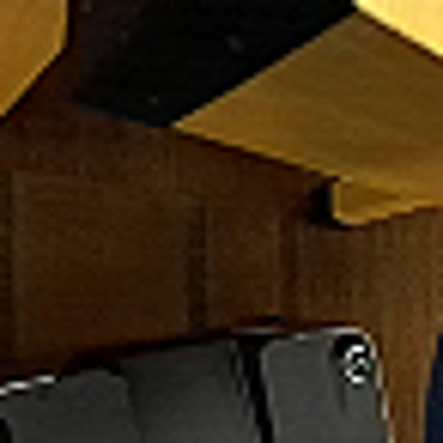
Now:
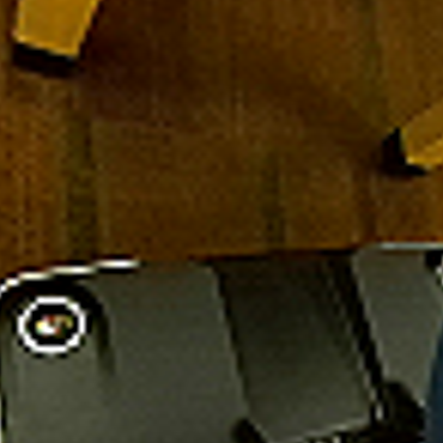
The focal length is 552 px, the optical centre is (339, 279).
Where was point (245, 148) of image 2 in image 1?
[174, 200]
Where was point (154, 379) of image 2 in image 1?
out of view
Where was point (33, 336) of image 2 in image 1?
out of view
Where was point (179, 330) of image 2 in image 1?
out of view
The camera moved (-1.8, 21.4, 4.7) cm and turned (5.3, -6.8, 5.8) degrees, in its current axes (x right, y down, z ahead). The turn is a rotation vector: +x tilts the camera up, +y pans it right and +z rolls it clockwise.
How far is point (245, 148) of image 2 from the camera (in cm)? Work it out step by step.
In image 1: (174, 200)
Lens distortion: small
Without the rotation = (174, 200) rotated by (-5.3, 6.8, -5.8) degrees = (240, 266)
Disparity in y = 266 - 148 = 118 px
Pixels from centre = 266 - 279 = -13 px
Depth = (focal length * move down - pixels from centre * move ahead) / disparity = (552 * 21.4 - (-13) * 4.7) / 118 = (11812.8 - (-61.1)) / 118 = 11873.9 / 118 = 100.6 cm
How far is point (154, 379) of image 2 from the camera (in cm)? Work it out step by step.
In image 1: out of view, so can't triangulate
Depth by eye: about 54.5 cm
